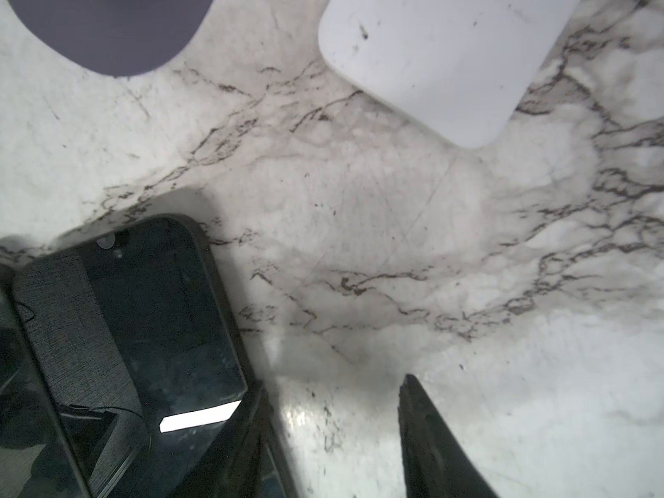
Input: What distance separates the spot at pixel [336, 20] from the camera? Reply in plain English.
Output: Around 86 millimeters.
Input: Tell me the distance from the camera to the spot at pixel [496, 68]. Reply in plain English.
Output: Estimated at 87 millimeters.
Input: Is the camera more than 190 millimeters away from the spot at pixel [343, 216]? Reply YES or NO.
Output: NO.
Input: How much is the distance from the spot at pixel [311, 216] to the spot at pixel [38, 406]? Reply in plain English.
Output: Estimated: 119 millimeters.
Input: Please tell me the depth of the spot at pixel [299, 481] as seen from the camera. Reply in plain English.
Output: It's 109 millimeters away.
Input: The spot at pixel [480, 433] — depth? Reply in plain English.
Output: The camera is 107 millimeters from the spot at pixel [480, 433].
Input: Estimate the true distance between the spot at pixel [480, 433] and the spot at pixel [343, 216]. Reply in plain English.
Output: Looks like 90 millimeters.
